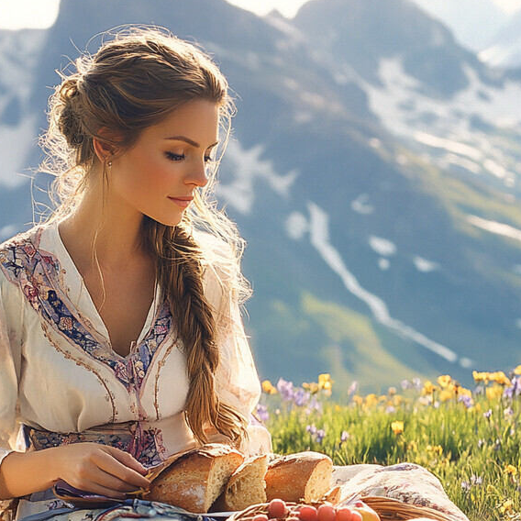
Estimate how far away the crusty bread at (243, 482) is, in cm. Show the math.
Edge pixels: (245, 458), (245, 508)
True span ≈ 19.6 cm
Span in the image = 508 - 458 = 50 px
Focal length ≈ 820 px
Depth = focal length · true span / span in the image = 820 · 19.6 / 50 = 321.4 cm
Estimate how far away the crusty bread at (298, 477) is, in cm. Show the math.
Edge pixels: (264, 477), (331, 477)
True span ≈ 26.9 cm
Span in the image = 331 - 264 = 67 px
Depth = focal length · true span / span in the image = 820 · 26.9 / 67 = 329.2 cm
